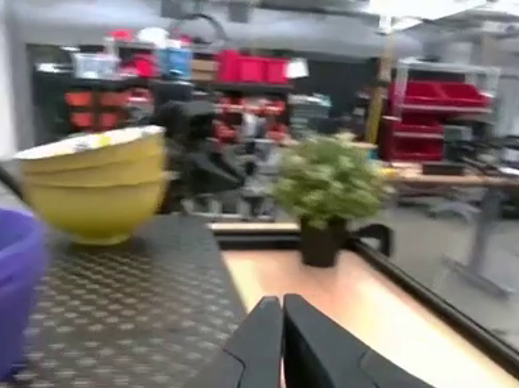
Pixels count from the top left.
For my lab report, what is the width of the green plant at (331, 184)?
About 16.1 cm, judging by the image.
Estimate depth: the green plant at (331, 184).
61.1 cm.
